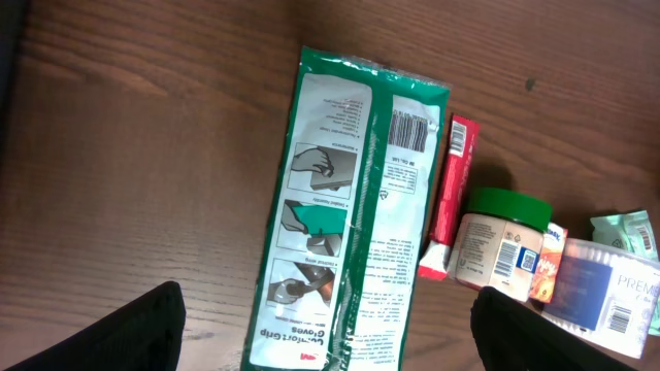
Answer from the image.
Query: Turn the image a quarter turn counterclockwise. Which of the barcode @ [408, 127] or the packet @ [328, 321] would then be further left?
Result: The barcode
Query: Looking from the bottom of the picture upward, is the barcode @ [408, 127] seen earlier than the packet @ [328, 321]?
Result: No
